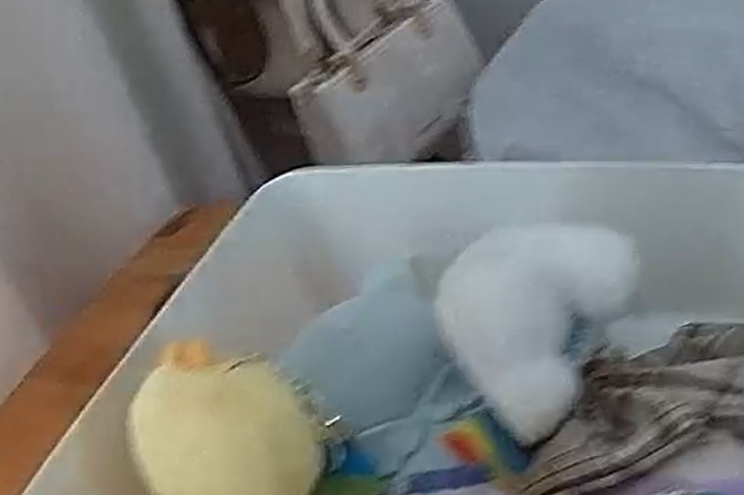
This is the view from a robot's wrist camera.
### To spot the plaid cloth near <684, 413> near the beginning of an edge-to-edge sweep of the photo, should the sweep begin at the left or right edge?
right

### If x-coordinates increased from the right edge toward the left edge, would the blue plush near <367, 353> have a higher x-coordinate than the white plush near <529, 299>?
yes

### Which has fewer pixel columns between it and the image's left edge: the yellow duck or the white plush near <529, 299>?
the yellow duck

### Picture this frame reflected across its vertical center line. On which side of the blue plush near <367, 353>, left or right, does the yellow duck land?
right

